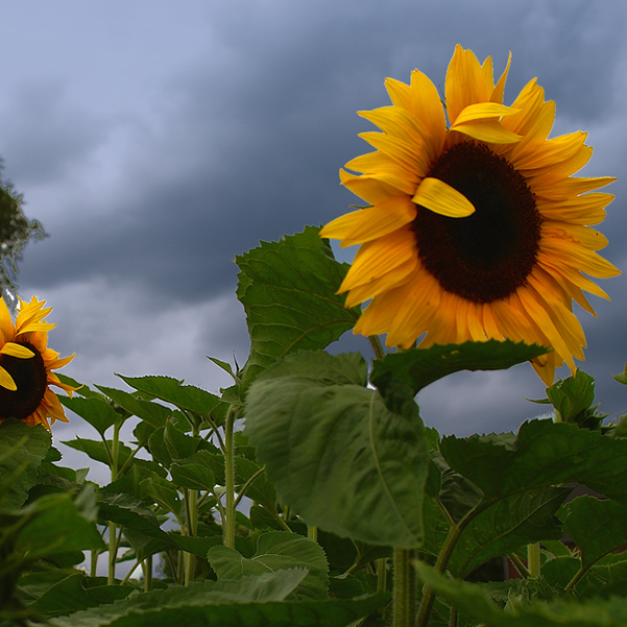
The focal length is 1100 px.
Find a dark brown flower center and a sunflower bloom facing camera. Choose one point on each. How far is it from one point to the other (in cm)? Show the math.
Dark brown flower center: pixel (486, 231), depth ≈ 83.5 cm
Sunflower bloom facing camera: pixel (472, 217), depth ≈ 82.9 cm
Gap across the image ≈ 1.5 cm
Depth gap = 83.5 − 82.9 = 0.6 cm
Straight-line distance = √(gap across the image² + depth gap²) = √(1.5² + 0.6²) = 1.6 cm
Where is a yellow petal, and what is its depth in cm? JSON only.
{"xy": [371, 221], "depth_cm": 77.9}
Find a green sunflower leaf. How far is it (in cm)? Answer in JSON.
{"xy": [157, 622], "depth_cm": 63.1}
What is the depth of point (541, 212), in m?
0.864
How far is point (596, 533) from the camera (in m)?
0.934
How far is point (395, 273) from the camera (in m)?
0.783
